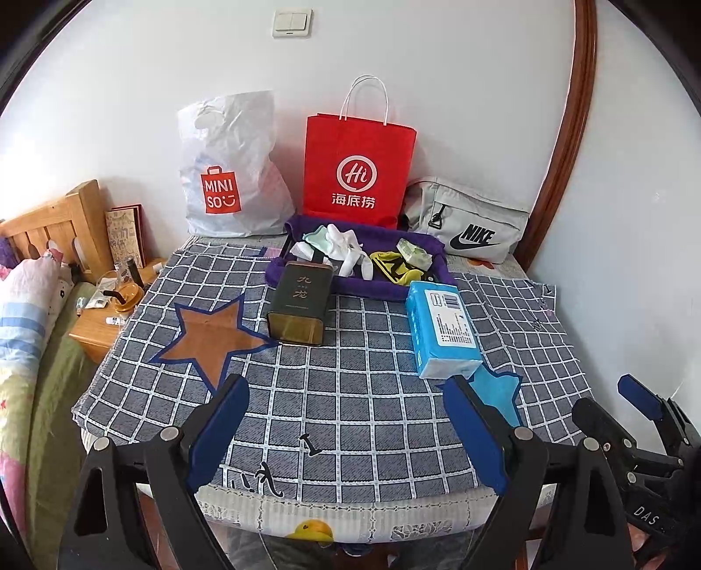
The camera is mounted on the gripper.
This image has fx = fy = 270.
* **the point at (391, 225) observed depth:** 62cm
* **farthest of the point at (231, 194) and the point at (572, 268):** the point at (572, 268)
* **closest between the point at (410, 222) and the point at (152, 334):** the point at (152, 334)
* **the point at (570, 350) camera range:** 44cm
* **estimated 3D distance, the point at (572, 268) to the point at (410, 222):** 52cm
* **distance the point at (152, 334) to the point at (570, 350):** 82cm
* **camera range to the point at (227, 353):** 36cm
